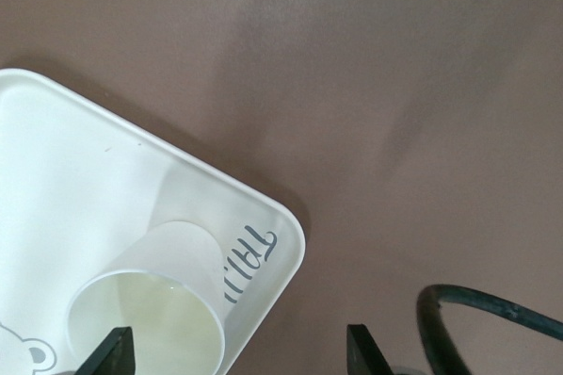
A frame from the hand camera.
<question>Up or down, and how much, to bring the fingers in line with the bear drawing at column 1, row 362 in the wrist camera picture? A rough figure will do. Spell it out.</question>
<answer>three inches down</answer>
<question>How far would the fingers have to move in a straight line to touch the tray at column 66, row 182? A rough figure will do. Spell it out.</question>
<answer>six inches</answer>
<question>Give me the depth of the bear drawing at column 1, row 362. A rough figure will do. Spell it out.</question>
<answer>eleven inches</answer>
